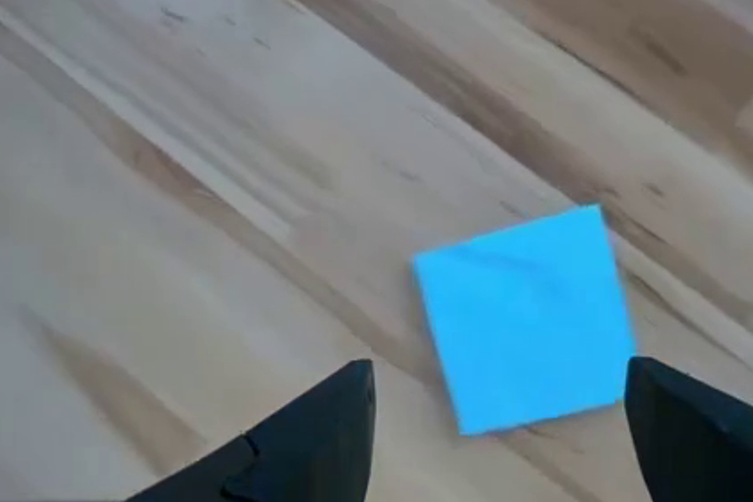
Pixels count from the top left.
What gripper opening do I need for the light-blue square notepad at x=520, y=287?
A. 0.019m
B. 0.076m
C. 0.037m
B. 0.076m
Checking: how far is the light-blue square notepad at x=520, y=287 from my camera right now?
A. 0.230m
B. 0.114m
A. 0.230m
